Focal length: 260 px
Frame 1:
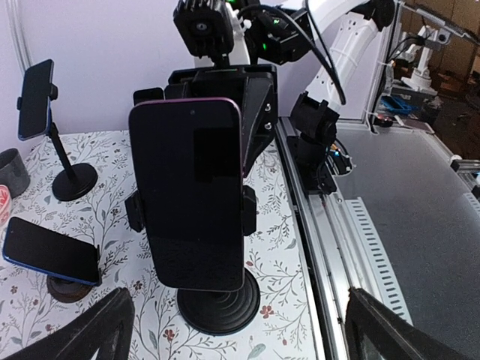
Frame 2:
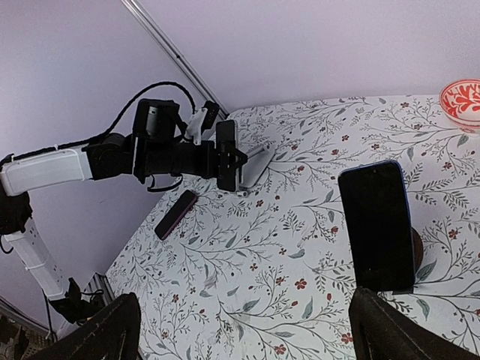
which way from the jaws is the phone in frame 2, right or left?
Right.

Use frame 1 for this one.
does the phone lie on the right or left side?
Left.

